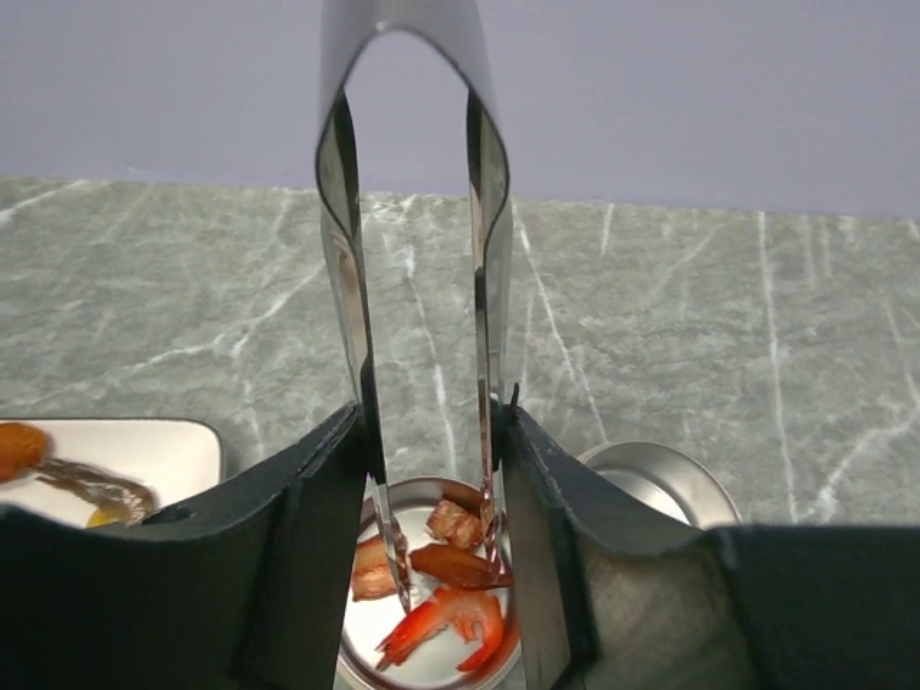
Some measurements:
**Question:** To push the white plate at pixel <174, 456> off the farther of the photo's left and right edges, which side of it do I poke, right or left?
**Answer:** Left

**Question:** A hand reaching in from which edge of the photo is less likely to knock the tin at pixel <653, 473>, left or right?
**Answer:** Left

